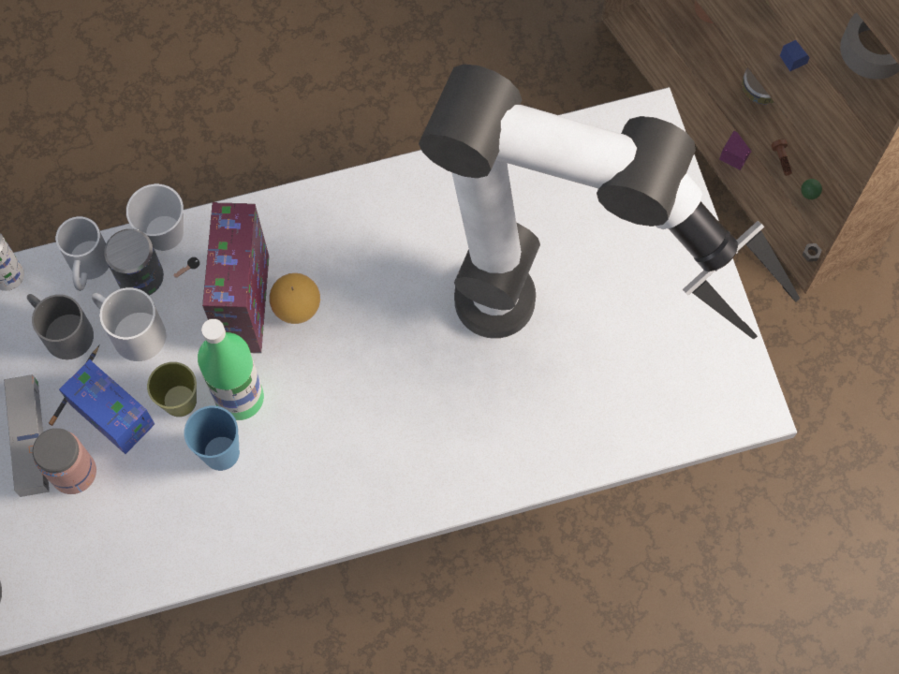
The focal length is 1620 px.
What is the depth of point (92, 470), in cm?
243.4
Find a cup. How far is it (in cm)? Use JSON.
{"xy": [157, 215], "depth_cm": 260.5}
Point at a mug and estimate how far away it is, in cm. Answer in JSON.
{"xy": [131, 323], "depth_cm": 254.6}
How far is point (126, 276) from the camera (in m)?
2.478
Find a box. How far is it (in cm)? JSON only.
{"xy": [24, 433], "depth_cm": 245.0}
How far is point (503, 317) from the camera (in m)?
2.516
